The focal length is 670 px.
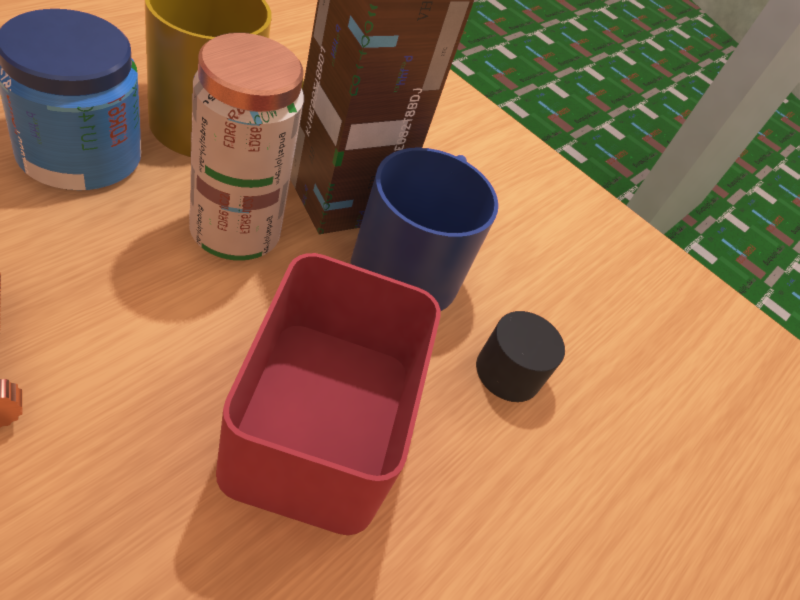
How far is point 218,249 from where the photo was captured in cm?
47.8

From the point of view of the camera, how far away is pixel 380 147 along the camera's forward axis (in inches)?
19.01

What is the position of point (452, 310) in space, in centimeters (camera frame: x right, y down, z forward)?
(4.0, 0.8, 51.7)

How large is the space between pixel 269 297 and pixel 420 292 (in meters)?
0.123

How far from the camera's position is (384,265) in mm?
472

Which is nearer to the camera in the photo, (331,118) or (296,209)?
(331,118)

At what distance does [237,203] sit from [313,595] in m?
0.244

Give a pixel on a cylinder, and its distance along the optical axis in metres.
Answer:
[520,356], 0.451 metres

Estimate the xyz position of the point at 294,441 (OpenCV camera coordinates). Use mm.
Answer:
(-65, 87, 413)

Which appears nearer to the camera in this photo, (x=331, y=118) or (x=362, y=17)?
(x=362, y=17)

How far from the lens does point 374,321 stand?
1.470ft

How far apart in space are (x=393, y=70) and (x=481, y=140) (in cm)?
25.0

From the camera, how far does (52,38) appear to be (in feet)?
1.456

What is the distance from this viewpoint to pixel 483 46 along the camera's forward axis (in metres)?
2.163

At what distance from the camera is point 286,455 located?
331 mm

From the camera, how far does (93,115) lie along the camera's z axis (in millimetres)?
448

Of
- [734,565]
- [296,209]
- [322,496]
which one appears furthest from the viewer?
[296,209]

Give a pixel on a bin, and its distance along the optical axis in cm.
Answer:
(328, 395), 43.9 cm

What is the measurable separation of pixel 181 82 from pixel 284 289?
8.04 inches
